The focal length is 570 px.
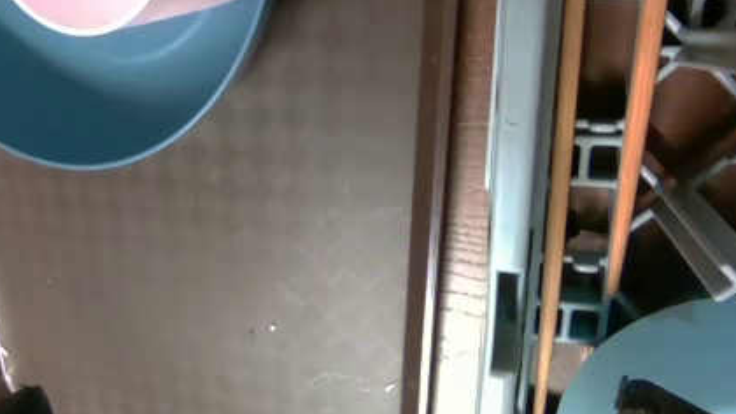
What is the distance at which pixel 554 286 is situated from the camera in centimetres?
23.4

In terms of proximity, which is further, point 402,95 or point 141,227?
point 141,227

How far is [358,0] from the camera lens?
0.237m

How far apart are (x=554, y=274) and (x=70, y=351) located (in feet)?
0.945

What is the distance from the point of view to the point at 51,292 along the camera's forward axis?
328 millimetres

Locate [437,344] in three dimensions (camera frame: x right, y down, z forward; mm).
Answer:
(32, 65, 270)

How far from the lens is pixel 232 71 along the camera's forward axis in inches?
8.03

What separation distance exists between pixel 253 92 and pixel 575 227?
15.2 cm

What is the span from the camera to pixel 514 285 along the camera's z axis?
15.5 centimetres

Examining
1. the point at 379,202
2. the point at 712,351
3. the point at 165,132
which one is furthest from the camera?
the point at 379,202

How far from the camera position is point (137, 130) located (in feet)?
0.813

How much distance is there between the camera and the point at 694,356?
0.566 feet

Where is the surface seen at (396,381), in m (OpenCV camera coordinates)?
(0.014, 0.087, 0.282)

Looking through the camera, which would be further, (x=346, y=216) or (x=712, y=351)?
(x=346, y=216)

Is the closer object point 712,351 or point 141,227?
point 712,351

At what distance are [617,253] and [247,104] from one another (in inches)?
6.60

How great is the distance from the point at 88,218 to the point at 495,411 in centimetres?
24.4

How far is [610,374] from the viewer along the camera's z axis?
0.187m

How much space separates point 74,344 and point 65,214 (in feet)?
0.283

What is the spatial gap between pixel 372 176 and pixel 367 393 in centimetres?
11.4

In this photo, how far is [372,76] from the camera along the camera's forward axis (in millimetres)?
244

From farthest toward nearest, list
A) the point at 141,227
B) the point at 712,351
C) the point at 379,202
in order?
the point at 141,227 > the point at 379,202 > the point at 712,351

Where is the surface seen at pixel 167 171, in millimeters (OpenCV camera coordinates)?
(-102, -18, 283)
